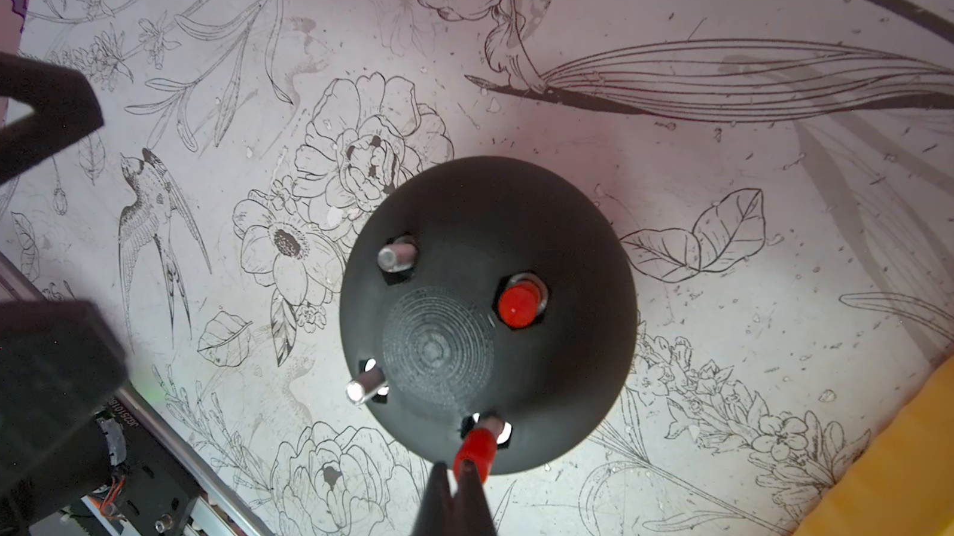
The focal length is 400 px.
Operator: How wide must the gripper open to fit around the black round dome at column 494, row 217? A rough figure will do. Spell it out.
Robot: ten centimetres
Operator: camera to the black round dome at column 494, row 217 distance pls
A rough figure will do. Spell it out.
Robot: twelve centimetres
